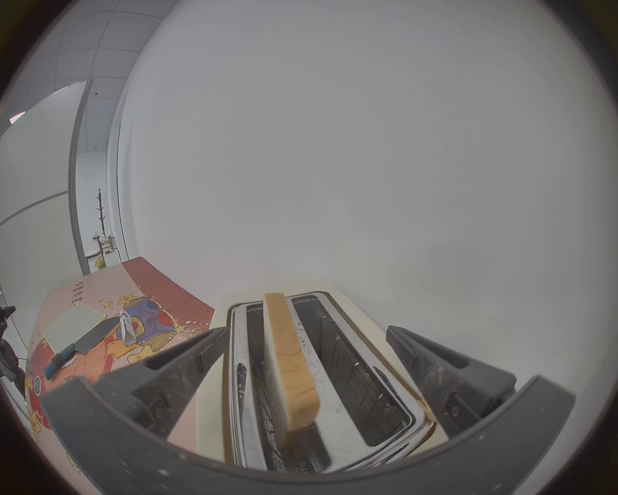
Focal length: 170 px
What distance is there between the spot at 188,334 and the spot at 229,225, in inches? Return JSON. Answer: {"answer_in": 9.7}
Which object lies further away from the lens, the spot at 250,395 or the spot at 387,296? Return JSON. Answer: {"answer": "spot at 387,296"}
What's the 3D distance the spot at 387,296 to the spot at 406,379, in inches? Return JSON. Answer: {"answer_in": 4.2}
Say the depth of the spot at 406,379. Use inches. Return JSON. Answer: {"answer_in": 2.8}
how far away is the spot at 188,334 from the camera in this shot
Use inches. Return JSON. Answer: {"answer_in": 10.8}
Which sits further from the lens, the spot at 229,225 or the spot at 235,155? Return JSON. Answer: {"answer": "spot at 229,225"}
What's the straight distance from the spot at 250,395 over to the spot at 235,155, in inches? Return JSON. Answer: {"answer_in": 10.9}
Guess how far the spot at 219,375 is from the lens. Use inches. Return JSON. Answer: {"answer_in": 3.0}
